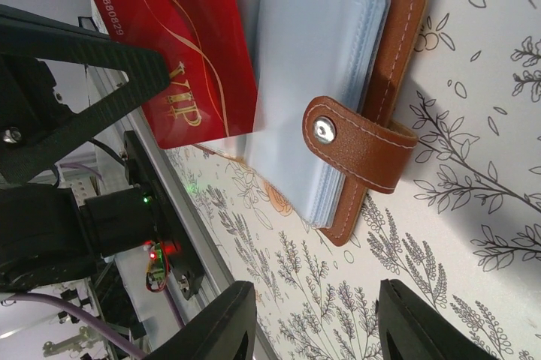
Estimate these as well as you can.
Reading the photo left to right like a line of English text, do you come to the brown card holder near 370,149 before or after the photo's centre? after
Where would you grab the brown card holder near 370,149, its left or right side, to pull it out toward the nearest side edge of the image? right
